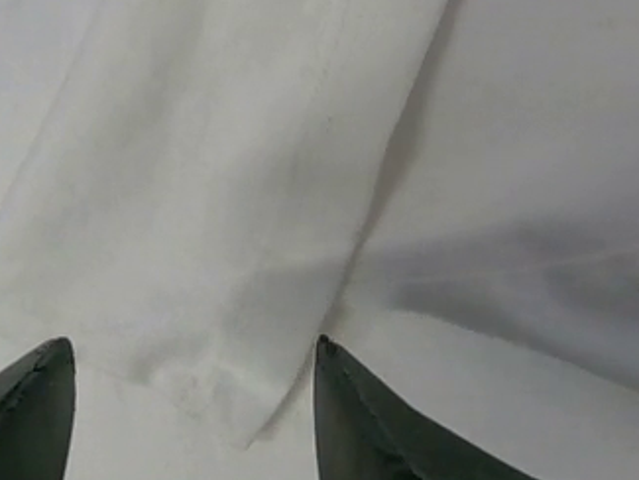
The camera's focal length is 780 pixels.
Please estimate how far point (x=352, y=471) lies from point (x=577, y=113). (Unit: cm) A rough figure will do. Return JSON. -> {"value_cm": 8}
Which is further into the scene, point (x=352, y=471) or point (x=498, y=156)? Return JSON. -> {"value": "point (x=498, y=156)"}
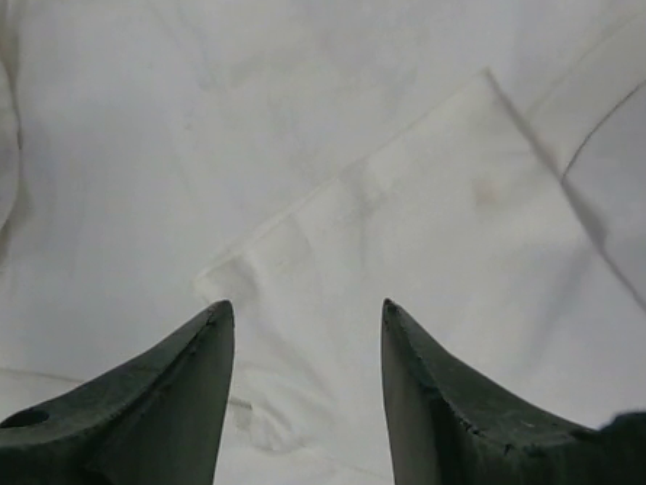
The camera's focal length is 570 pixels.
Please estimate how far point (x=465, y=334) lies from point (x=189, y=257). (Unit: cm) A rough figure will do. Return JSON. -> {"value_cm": 16}
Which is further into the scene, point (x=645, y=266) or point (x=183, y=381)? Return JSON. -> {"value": "point (x=645, y=266)"}
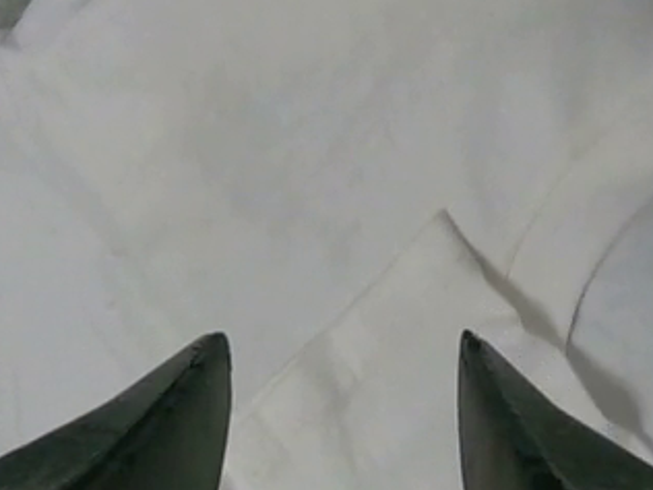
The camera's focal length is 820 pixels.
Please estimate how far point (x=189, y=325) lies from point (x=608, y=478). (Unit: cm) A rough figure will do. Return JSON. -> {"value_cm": 24}
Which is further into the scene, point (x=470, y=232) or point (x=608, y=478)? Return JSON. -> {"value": "point (x=470, y=232)"}
